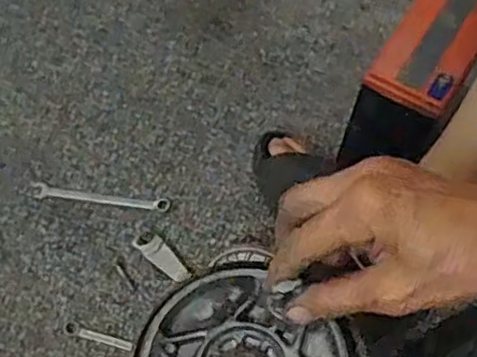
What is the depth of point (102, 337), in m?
0.674
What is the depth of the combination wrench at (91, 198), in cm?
73.1
